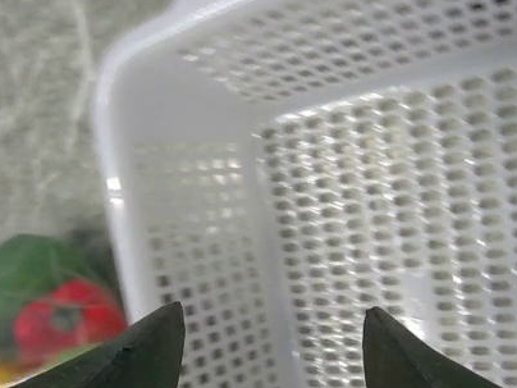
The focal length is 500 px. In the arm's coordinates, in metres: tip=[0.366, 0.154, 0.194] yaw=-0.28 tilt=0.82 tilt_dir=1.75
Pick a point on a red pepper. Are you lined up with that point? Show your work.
Red pepper: at (77, 315)
Spot straight below the gripper: (406, 245)
Offset right in the image ≈ -0.227 m
Offset up in the image ≈ -0.059 m
Image right, in the arm's axes = (cos(yaw), sin(yaw)) = (cos(-0.28), sin(-0.28)) = (0.961, -0.276)
Image up, in the arm's axes = (-sin(yaw), cos(yaw)) = (0.276, 0.961)
Move = offset right × image right + offset up × image up = -0.227 × (0.961, -0.276) + (-0.059) × (0.276, 0.961) = (-0.234, 0.006) m
Target = tip + move = (0.366, 0.154) + (-0.234, 0.006) = (0.132, 0.160) m
Length of the move = √((-0.234)² + 0.006²) = 0.234 m
Lined up (within 0.02 m)? 0.234 ≥ 0.02, so no
